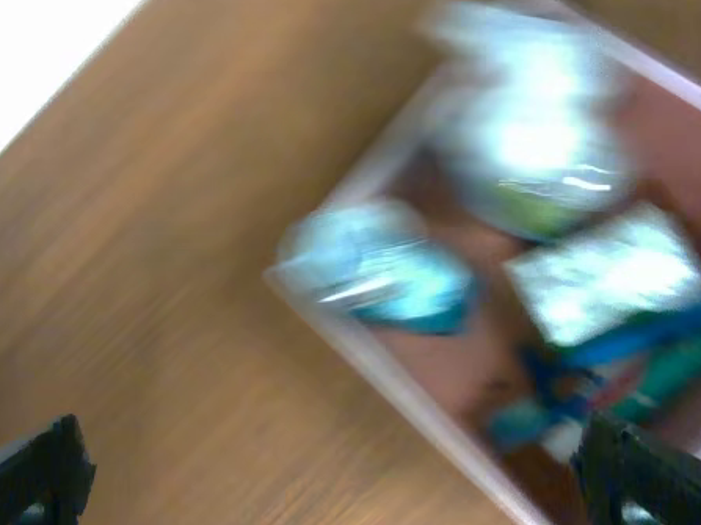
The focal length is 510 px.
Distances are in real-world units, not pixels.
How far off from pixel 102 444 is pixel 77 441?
314 mm

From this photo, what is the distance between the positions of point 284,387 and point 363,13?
10.23 inches

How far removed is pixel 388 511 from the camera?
308mm

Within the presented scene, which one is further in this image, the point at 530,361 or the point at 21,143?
the point at 21,143

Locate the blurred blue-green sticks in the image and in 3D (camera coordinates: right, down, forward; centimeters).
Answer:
(642, 351), at (15.7, 4.8, 27.7)

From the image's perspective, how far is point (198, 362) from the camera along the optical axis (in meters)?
0.35

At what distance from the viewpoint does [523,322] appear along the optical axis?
0.984 ft

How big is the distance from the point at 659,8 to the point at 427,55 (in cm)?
13.7

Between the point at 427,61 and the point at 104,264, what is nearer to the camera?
the point at 427,61

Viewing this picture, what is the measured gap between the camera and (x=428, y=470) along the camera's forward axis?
1.001ft

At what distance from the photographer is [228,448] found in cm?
33.7

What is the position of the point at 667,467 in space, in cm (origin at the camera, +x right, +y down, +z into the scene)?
(4.4, 2.9, 7.2)

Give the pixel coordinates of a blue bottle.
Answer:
(381, 275)

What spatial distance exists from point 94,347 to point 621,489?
1.221 feet

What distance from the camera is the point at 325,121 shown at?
34.7 centimetres

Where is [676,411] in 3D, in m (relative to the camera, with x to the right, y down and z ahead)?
(0.171, 0.078, 0.270)

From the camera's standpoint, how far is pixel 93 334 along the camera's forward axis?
1.224 feet

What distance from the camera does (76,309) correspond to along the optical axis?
0.38m

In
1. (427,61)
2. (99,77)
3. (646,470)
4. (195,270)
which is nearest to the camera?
(646,470)
